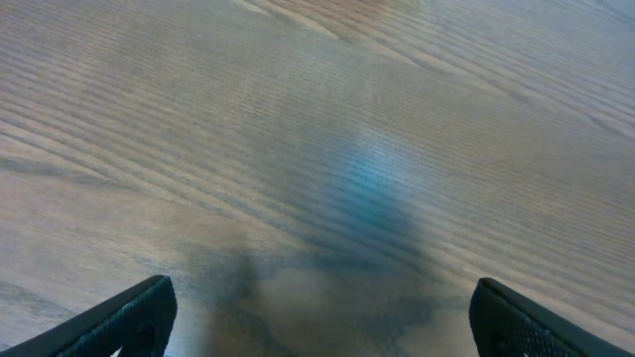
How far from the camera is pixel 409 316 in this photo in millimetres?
179

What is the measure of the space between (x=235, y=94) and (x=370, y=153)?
0.104 meters

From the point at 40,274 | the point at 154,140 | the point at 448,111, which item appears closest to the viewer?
the point at 40,274

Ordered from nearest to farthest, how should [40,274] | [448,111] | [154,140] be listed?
1. [40,274]
2. [154,140]
3. [448,111]

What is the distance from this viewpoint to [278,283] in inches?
6.88

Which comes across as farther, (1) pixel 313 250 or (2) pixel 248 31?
(2) pixel 248 31

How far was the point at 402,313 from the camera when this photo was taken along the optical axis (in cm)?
17.9

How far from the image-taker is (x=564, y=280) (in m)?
0.206

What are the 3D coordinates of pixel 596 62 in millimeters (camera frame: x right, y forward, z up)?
(290, 334, 121)

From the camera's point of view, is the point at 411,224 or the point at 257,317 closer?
the point at 257,317

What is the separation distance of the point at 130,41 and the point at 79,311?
0.611ft

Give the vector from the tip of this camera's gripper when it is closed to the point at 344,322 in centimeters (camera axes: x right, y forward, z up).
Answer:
(1.4, 7.6, -4.3)

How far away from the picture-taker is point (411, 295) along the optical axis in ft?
0.605

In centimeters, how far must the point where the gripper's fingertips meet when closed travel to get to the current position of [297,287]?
8.5

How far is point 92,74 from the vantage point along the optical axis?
21.5cm

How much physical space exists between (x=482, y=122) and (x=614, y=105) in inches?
6.18

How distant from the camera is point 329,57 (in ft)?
0.868

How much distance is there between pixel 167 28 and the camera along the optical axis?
247 mm

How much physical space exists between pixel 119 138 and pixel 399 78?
8.28 inches

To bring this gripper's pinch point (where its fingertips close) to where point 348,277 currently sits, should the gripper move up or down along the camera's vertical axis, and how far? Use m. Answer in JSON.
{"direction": "down", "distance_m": 0.022}

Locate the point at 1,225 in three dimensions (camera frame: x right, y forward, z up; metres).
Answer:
(-0.163, 0.163, -0.024)

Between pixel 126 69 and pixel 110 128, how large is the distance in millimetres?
50

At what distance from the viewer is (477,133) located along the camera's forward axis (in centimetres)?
25.4

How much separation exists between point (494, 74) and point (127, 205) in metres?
0.312

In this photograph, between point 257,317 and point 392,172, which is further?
point 392,172

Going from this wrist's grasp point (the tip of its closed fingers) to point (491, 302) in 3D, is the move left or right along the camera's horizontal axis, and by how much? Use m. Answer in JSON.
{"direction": "right", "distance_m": 0.046}

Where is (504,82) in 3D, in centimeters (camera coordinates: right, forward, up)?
(16.8, 29.1, 8.7)
